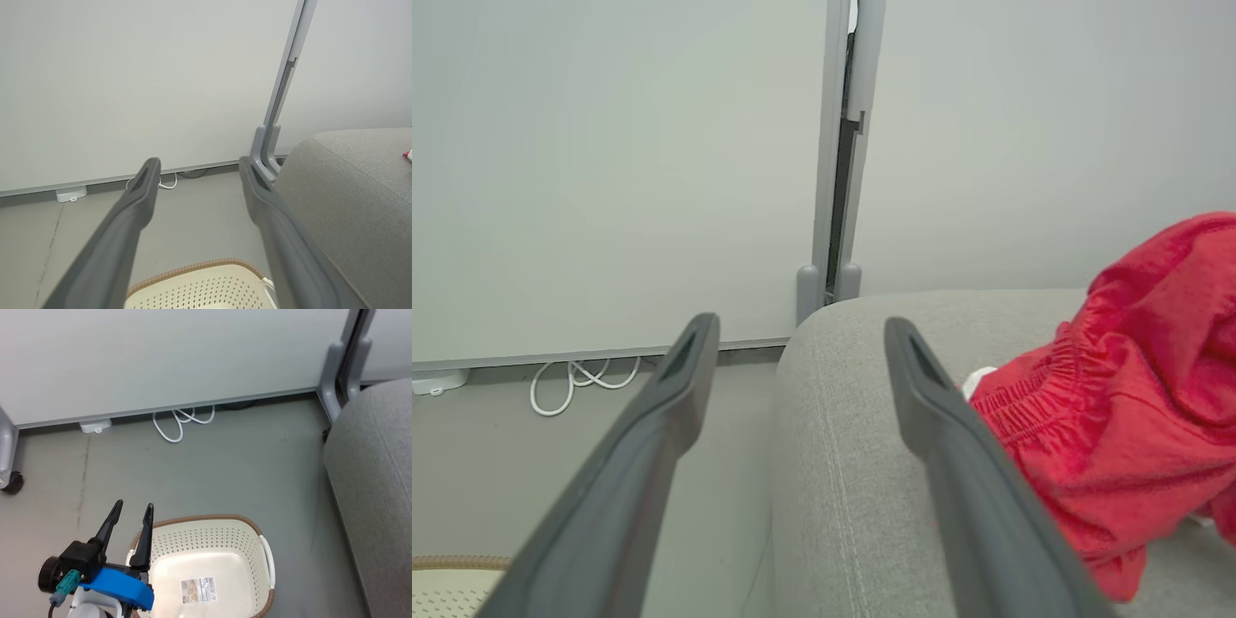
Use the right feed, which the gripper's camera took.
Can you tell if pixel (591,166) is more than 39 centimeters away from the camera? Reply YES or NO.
YES
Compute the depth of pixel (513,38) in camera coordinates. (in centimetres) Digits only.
48.5
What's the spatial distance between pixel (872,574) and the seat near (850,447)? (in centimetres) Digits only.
8.7
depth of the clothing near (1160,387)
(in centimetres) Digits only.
19.7
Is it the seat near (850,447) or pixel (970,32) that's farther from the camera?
pixel (970,32)
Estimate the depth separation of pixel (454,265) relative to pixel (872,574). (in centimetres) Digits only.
38.0
